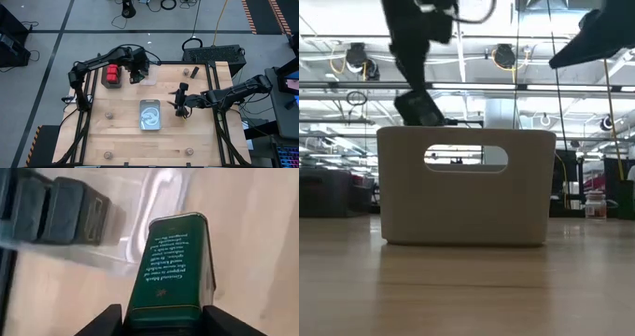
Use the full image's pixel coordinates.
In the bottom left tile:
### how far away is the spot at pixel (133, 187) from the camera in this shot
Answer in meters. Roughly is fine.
about 0.33 m

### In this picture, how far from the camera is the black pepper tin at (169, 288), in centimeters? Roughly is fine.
about 10 cm

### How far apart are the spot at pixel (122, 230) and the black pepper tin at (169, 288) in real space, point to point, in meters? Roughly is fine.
about 0.23 m

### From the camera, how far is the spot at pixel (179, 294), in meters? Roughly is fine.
about 0.10 m

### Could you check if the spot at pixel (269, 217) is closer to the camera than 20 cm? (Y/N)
N

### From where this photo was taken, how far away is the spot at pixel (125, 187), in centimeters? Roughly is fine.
about 33 cm

